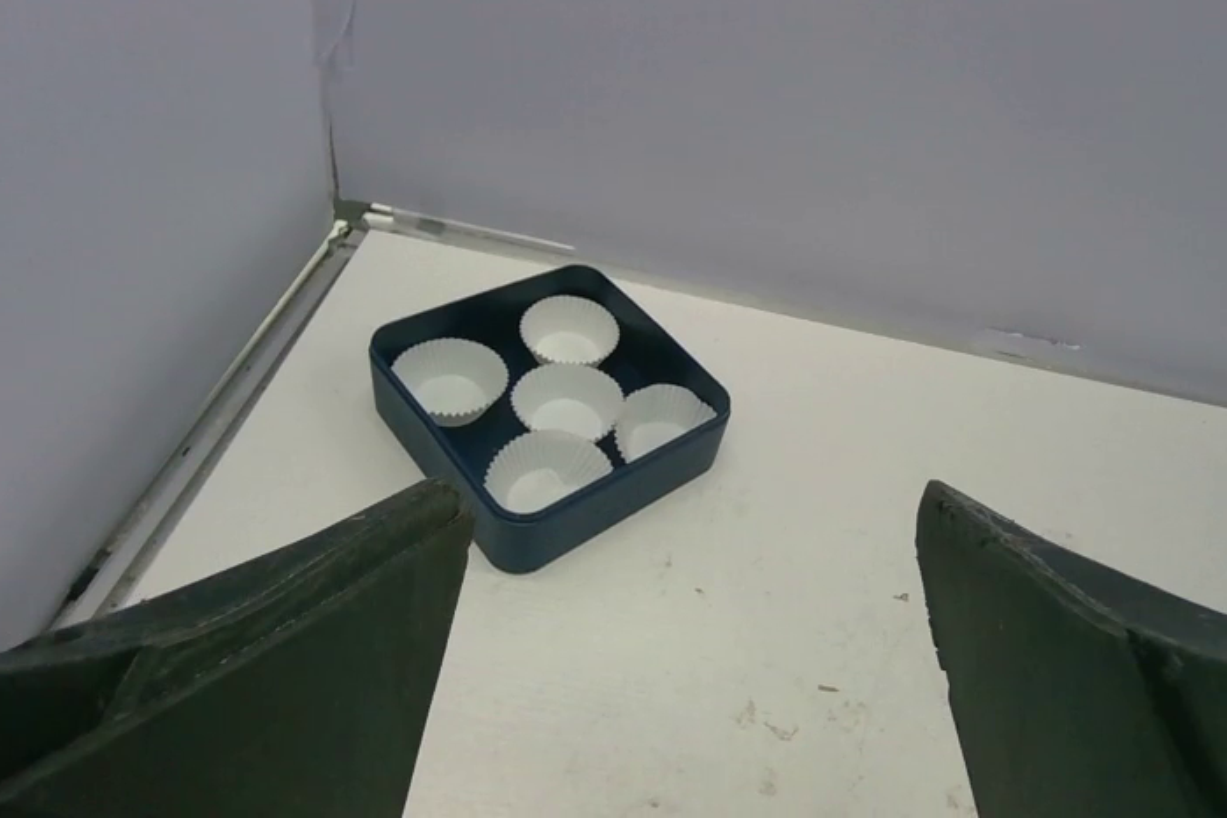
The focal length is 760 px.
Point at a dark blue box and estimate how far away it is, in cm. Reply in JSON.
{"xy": [520, 538], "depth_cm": 43.7}
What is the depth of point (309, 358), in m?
0.547
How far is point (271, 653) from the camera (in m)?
0.084
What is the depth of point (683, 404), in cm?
56.4
